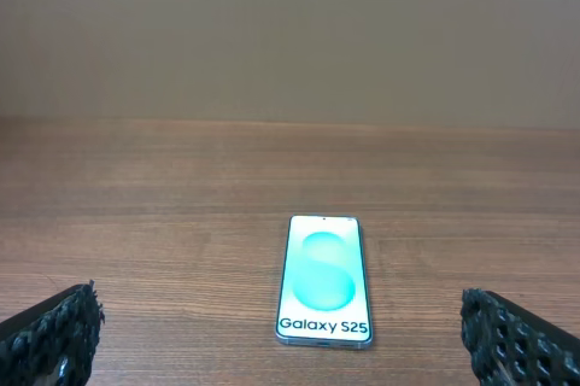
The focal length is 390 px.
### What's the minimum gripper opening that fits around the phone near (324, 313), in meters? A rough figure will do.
roughly 0.07 meters

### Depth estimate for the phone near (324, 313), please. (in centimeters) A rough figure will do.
roughly 29 centimeters

